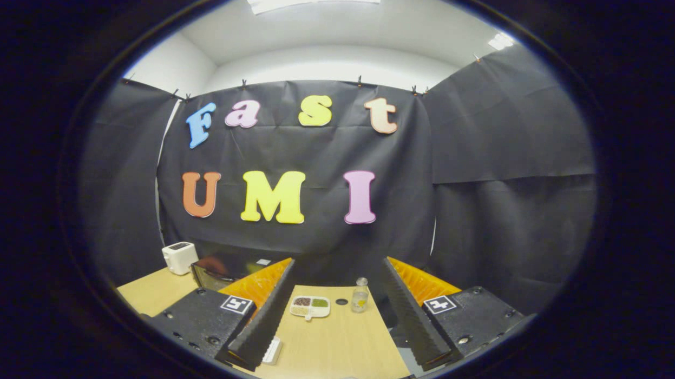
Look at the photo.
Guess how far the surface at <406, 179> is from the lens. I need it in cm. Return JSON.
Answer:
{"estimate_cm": 91.9}
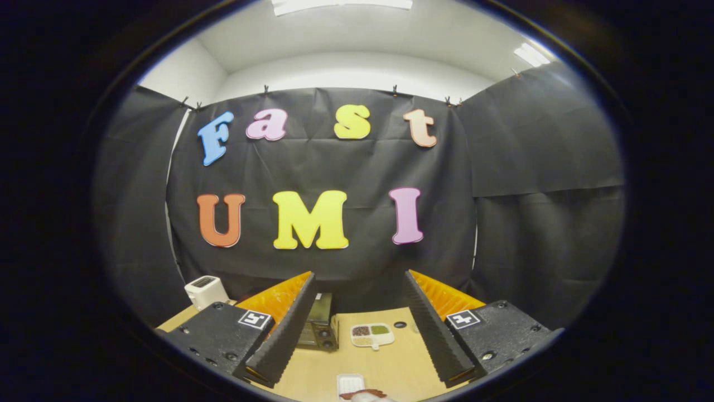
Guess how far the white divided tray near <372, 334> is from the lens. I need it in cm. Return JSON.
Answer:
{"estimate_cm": 51.4}
